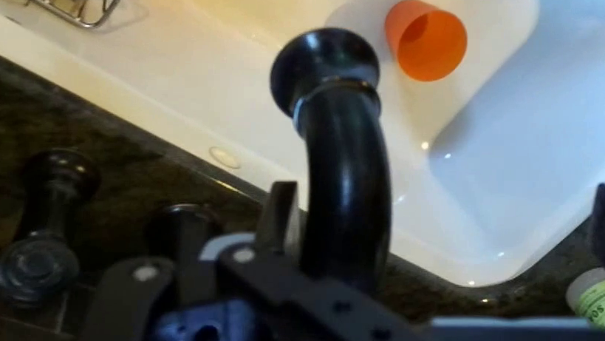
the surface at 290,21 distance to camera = 22.5 in
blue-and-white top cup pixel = not in this picture
